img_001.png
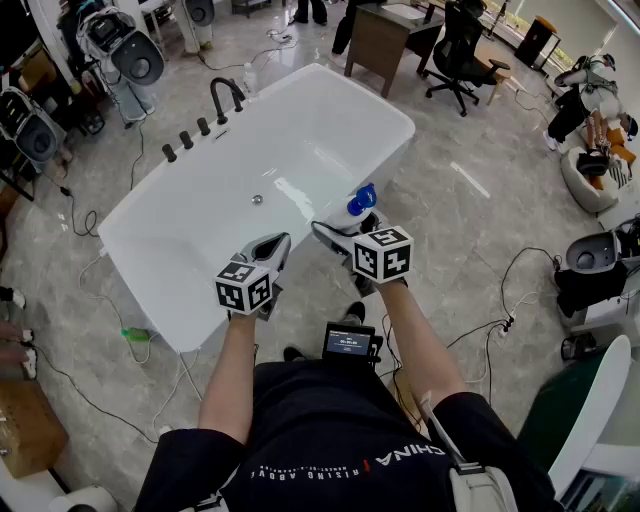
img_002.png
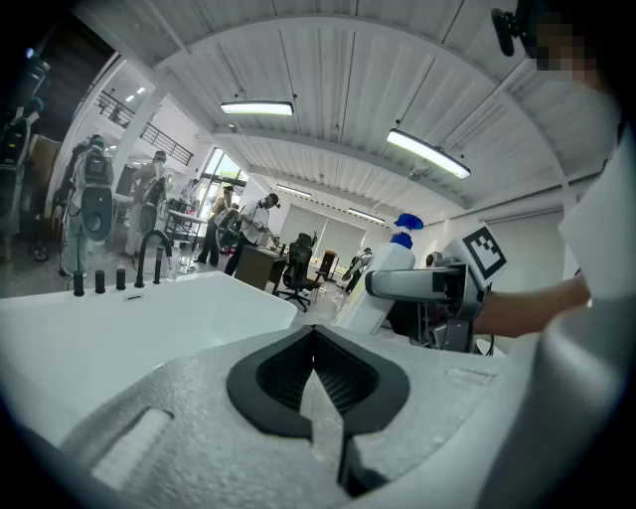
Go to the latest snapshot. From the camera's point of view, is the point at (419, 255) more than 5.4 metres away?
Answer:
no
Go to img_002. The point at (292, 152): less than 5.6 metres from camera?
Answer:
yes
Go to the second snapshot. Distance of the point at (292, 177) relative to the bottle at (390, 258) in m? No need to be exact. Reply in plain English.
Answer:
They're about 4.6 metres apart.
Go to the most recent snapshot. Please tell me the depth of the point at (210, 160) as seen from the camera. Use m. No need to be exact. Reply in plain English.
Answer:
Close to 6.4 metres.
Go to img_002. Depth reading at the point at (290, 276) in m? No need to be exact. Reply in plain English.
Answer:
The point at (290, 276) sits about 2.3 metres away.
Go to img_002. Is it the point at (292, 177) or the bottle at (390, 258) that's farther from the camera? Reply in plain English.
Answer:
I'd go with the point at (292, 177).
